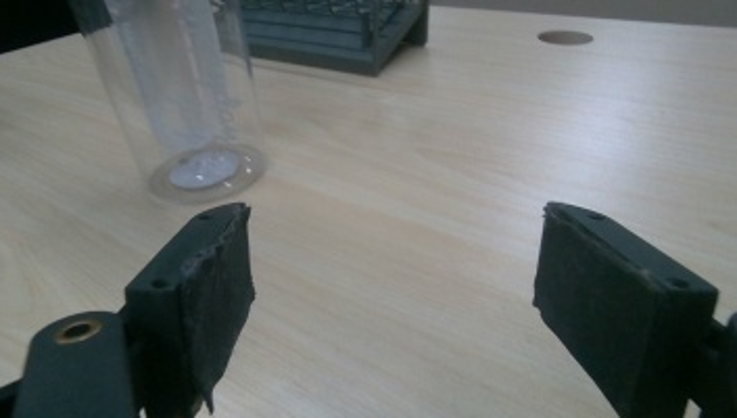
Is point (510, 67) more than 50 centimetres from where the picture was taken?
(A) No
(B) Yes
(A)
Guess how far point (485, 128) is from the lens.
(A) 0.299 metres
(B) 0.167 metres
(A)
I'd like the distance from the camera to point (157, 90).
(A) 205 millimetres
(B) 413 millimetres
(A)
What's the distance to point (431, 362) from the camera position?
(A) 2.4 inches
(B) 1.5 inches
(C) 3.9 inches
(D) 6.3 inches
(D)
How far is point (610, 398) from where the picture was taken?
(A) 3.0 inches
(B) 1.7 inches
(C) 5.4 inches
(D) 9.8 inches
(A)
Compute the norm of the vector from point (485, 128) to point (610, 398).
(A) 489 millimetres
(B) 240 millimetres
(B)
